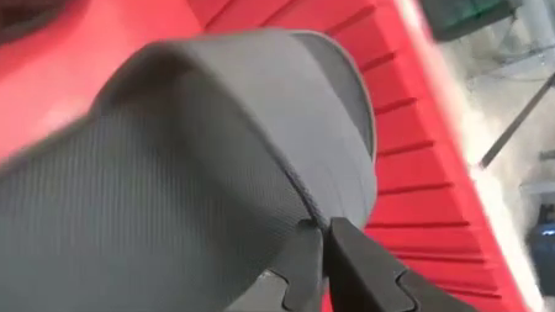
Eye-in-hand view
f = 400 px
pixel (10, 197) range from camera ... 11 cm
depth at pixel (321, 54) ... 17 cm
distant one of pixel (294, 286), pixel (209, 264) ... pixel (209, 264)
